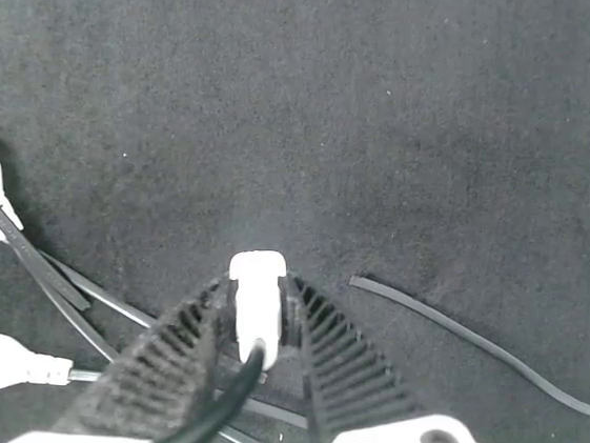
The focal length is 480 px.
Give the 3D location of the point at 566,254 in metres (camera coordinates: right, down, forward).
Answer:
(0.114, 0.014, 0.203)

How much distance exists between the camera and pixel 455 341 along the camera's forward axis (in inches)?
7.88

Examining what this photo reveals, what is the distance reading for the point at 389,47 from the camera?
7.56 inches

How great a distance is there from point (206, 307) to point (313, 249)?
0.083m

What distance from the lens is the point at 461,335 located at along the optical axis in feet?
0.650

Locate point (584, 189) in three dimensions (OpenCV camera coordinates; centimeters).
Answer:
(12.1, -1.3, 20.2)

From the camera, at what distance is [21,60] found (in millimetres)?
179

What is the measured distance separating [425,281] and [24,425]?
16.9 cm

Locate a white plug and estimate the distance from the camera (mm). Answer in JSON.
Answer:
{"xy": [258, 302], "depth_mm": 120}

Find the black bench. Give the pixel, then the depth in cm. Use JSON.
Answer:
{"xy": [400, 119], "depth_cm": 19.4}

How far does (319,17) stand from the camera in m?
0.189

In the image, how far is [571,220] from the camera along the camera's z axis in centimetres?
20.2

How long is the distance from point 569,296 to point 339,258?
3.93 inches

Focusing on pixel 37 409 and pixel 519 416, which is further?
pixel 519 416

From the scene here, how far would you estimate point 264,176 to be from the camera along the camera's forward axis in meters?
0.189

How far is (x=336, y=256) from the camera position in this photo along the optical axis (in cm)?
19.3

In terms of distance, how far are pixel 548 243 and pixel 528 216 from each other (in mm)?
15

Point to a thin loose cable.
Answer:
(473,340)

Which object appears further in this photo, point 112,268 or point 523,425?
point 523,425
